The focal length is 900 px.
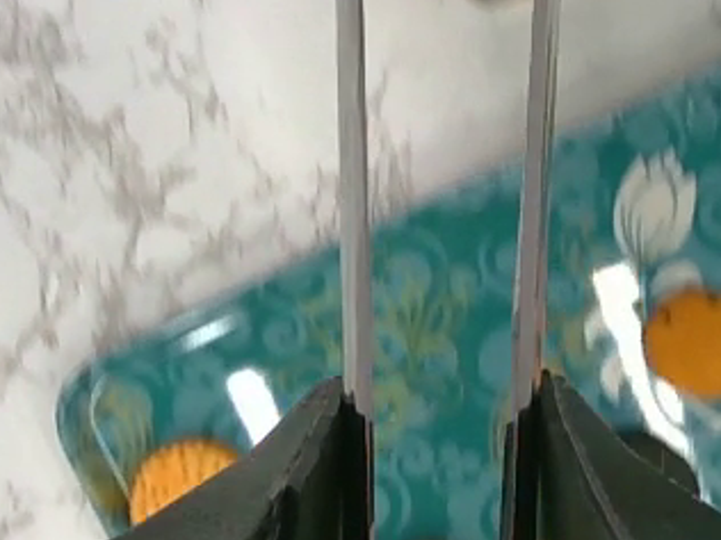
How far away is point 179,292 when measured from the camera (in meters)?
0.349

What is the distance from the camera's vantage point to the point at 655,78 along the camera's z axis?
0.336 meters

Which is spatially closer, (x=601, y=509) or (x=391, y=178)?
(x=601, y=509)

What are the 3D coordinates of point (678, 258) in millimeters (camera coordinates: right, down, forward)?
(123, -4, 335)

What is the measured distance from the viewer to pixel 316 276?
1.120 ft

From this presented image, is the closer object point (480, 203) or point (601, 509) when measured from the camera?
point (601, 509)

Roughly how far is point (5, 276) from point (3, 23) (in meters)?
0.094

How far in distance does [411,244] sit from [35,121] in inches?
5.84

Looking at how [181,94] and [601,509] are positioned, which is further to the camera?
[181,94]

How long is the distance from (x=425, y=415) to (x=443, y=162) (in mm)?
97

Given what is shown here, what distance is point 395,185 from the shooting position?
0.343 meters

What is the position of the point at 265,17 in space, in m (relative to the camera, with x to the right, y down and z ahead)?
(-0.035, -0.095, 0.343)

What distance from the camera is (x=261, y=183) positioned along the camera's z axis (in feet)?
1.134

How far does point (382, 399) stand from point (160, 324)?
89 mm

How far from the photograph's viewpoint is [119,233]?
349 millimetres

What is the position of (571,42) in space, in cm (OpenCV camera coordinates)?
(8.1, -8.7, 33.7)

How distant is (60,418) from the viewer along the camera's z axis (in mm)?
335

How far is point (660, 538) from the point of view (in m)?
0.079

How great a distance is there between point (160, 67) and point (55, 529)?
0.182 meters

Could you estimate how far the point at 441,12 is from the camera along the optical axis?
1.114 feet

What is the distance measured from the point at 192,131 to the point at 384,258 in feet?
0.285
